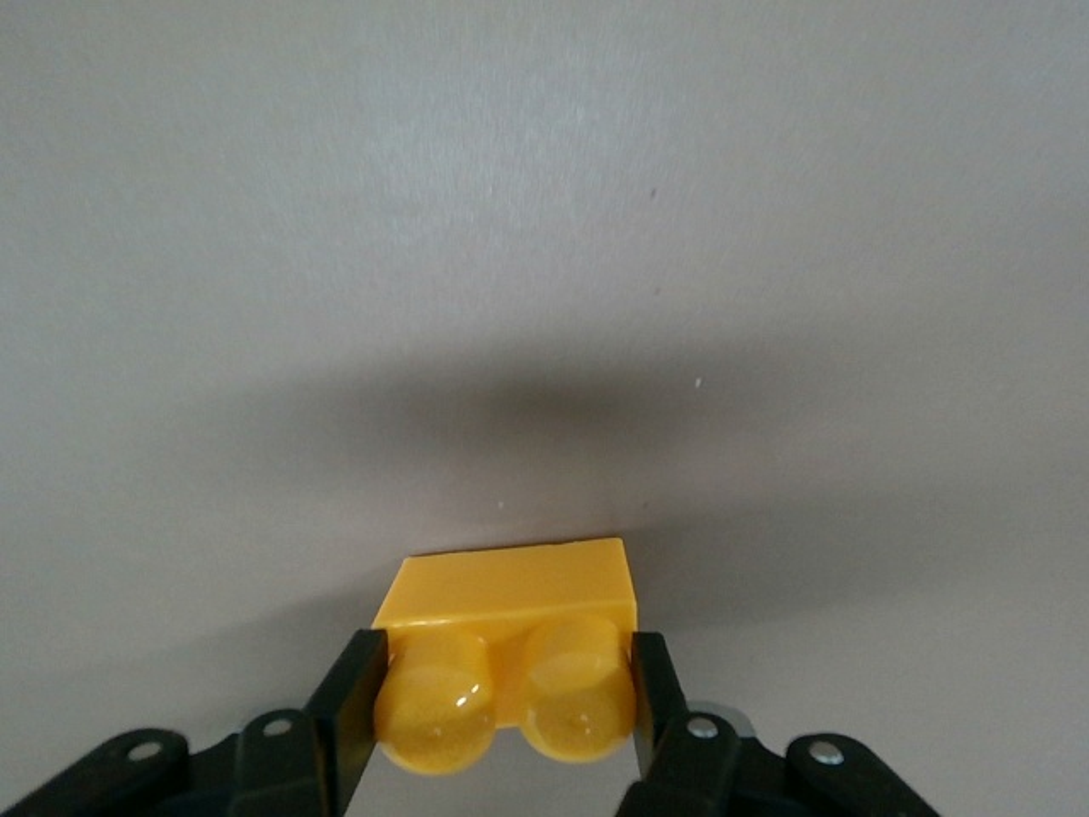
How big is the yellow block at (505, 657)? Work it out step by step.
Actual size ≈ 5.4 cm
Edges: (389, 667), (629, 647)
Apparent size = √((629 − 389)² + (667 − 647)²) = 241 px
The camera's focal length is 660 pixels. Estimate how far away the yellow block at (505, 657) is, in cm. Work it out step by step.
Distance from the camera = focal length × actual size / apparent size = 660 × 5.4 / 241 = 14.8 cm
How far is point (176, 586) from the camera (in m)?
0.189
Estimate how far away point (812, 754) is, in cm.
10.4
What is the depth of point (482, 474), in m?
0.186
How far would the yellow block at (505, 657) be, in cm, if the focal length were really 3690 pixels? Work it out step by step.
Distance from the camera = focal length × actual size / apparent size = 3690 × 5.4 / 241 = 82.7 cm
